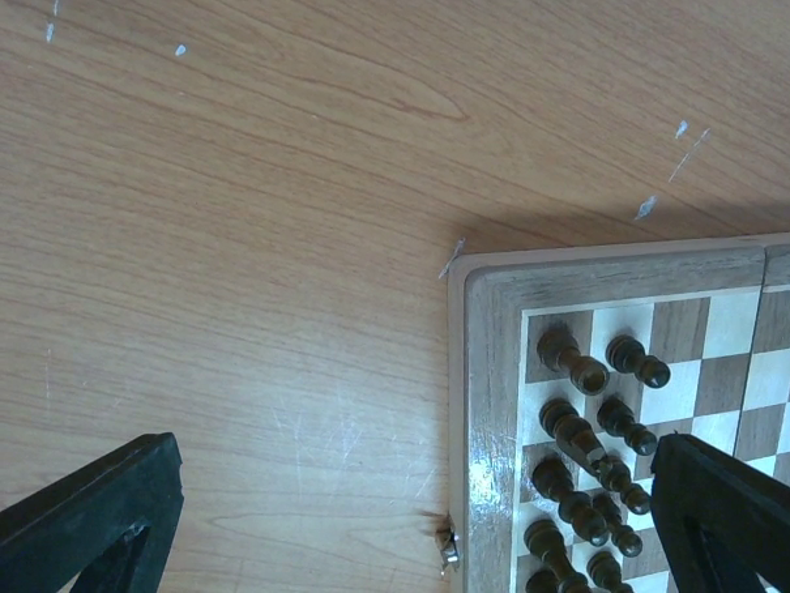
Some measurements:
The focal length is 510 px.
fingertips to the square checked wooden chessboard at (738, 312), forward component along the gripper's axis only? 13.6 cm
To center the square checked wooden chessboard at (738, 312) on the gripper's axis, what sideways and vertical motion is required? 14.9 cm to the right and 4.0 cm down
